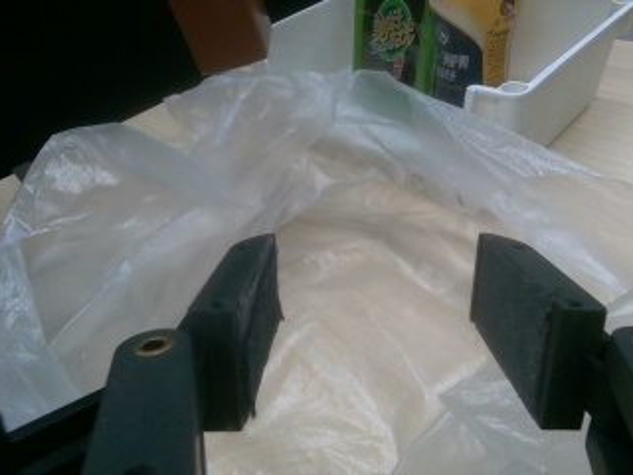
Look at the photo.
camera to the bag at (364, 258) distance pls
285 mm.
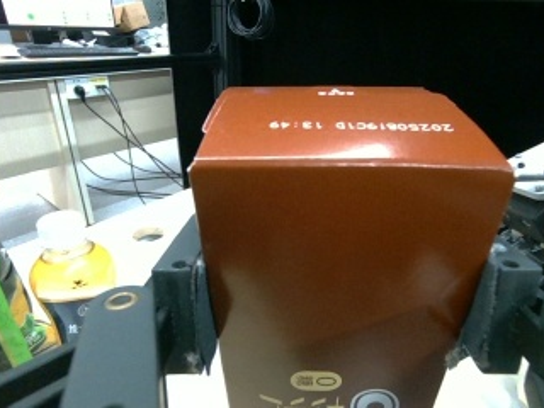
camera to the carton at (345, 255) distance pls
71 mm.
